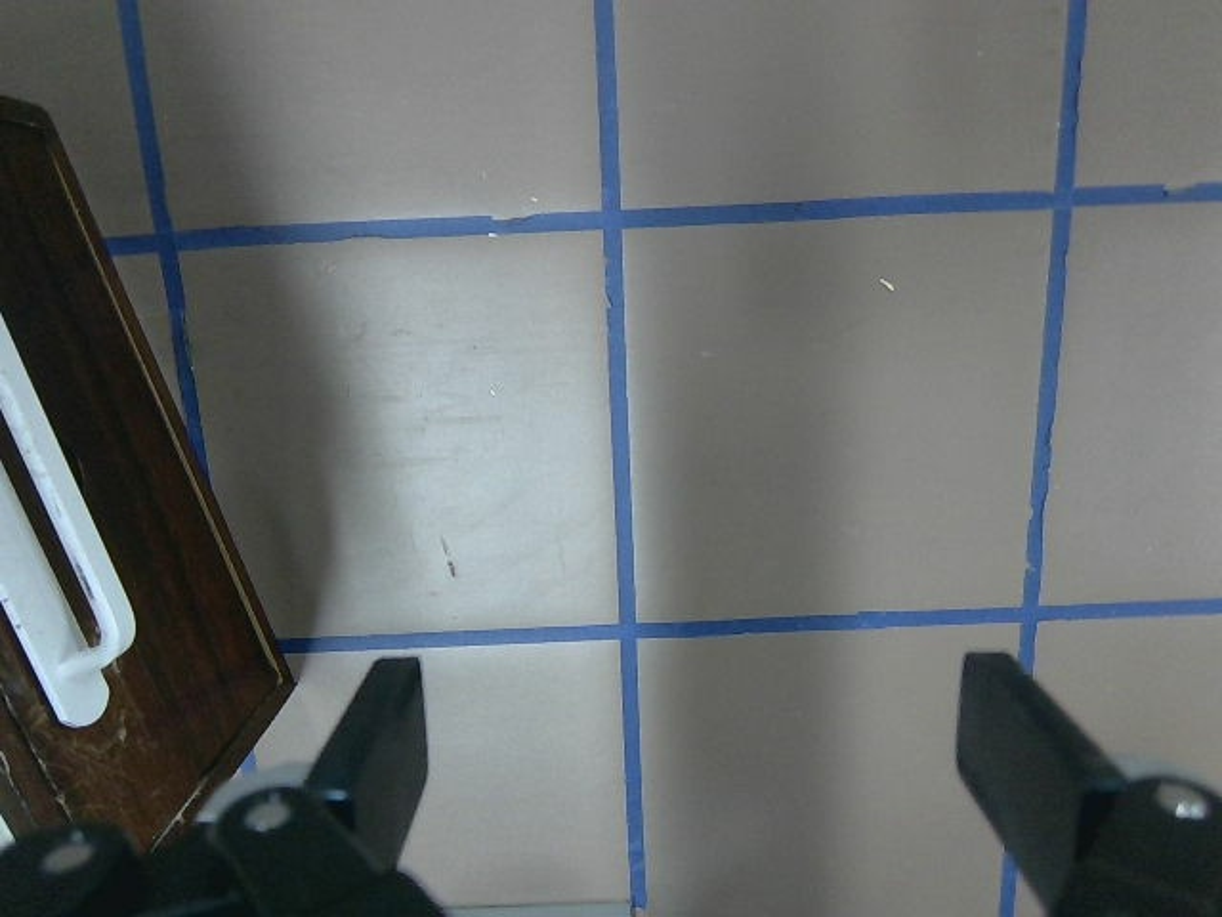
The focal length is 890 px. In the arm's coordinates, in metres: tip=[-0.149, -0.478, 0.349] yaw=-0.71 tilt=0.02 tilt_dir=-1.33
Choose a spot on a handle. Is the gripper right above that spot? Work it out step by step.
Handle: pixel (65, 663)
Where the gripper would land: (649, 389)
Gap right in the image: about -0.231 m
Gap up in the image: about -0.078 m
Image right, in the arm's axes = (cos(yaw), sin(yaw)) = (cos(-0.71), sin(-0.71)) = (0.758, -0.652)
Image up, in the arm's axes = (-sin(yaw), cos(yaw)) = (0.652, 0.758)
Move = gap right * image right + gap up * image up = -0.231 * (0.758, -0.652) + (-0.078) * (0.652, 0.758) = (-0.226, 0.091) m
Target = tip + move = (-0.149, -0.478) + (-0.226, 0.091) = (-0.375, -0.387) m
Distance to move = sqrt((-0.226)^2 + 0.091^2) = 0.244 m
Lined up (within 0.02 m)? 0.244 >= 0.02, so no
